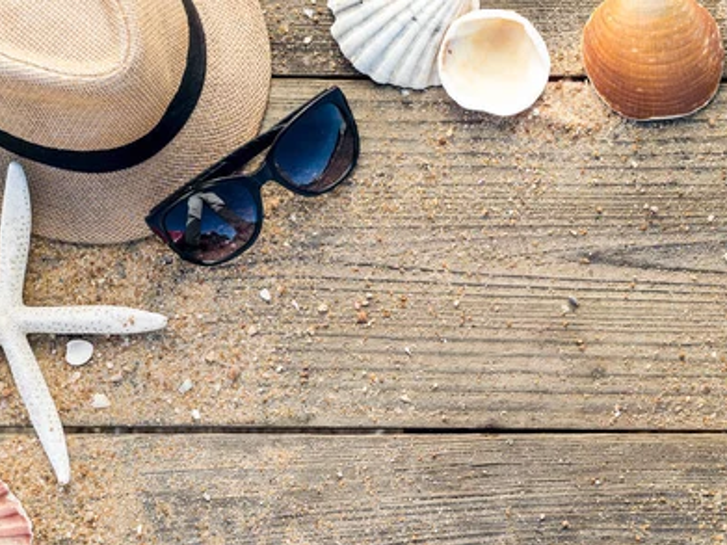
**Question:** Is the sunglasses dark lens seen at <214, 222> nearer than 1 meter to the camera or not?
[A] Yes
[B] No
**Answer:** A

**Question:** How far is the sunglasses dark lens seen at <214, 222> from the sunglasses frame seen at <257, 177>?
[A] 0.07 meters
[B] 0.04 meters
**Answer:** B

**Question:** distance camera the seashell seen at <493, 62>
[A] 0.36 meters
[B] 0.70 meters
**Answer:** B

**Question:** How far away does the sunglasses seen at <238, 199> sit from the point where this was shot?
[A] 0.14 meters
[B] 0.06 meters
[C] 0.31 meters
[D] 0.67 meters
**Answer:** D

